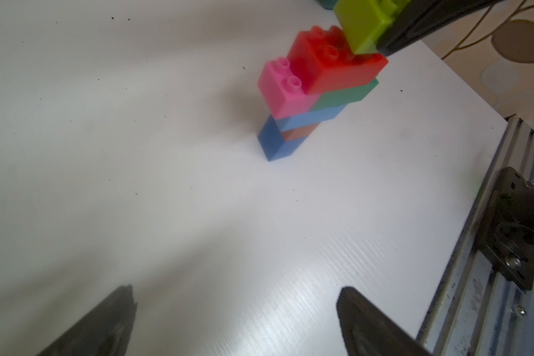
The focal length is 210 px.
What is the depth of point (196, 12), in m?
0.282
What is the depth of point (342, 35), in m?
0.142
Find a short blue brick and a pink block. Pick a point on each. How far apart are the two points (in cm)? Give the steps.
Short blue brick: at (278, 147), depth ≈ 20.4 cm
Pink block: at (279, 85), depth ≈ 14.4 cm
Difference across the image ≈ 3.4 cm
Depth difference = 20.4 - 14.4 = 6.0 cm
Distance = sqrt(difference across the image^2 + depth difference^2) = sqrt(3.4^2 + 6.0^2) = 6.9 cm
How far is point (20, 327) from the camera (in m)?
0.127
